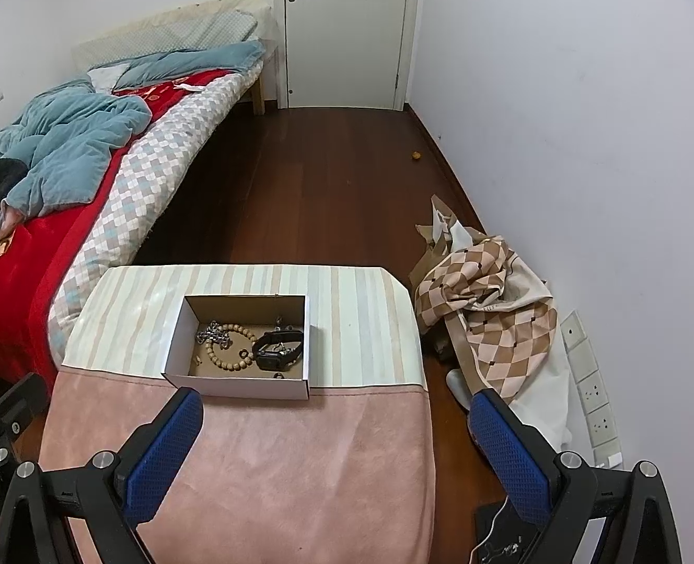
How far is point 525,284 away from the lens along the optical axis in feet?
2.561

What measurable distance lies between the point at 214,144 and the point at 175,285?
159.5cm

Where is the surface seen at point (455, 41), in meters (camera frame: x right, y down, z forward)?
(0.545, -1.198, 1.205)

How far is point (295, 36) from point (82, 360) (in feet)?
7.300

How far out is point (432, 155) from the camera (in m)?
1.751

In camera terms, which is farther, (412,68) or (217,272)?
(412,68)

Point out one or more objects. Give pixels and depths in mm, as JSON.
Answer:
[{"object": "box", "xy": [239, 388], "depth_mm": 361}, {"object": "striped cloth", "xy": [365, 320], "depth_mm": 479}, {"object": "beads", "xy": [229, 348], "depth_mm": 434}]

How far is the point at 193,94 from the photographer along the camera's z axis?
109.5cm

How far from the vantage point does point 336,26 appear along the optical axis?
1665 mm

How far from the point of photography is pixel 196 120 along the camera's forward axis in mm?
964

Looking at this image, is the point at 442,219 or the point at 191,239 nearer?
the point at 442,219

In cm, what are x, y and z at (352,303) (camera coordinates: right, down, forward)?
(0.9, 3.3, 49.8)

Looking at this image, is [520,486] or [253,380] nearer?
[520,486]

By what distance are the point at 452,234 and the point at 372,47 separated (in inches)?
67.37

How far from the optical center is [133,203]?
633 millimetres

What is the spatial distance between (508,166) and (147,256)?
1.422 m

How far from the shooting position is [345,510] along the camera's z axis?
30.8cm

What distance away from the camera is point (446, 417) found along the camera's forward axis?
2.653ft
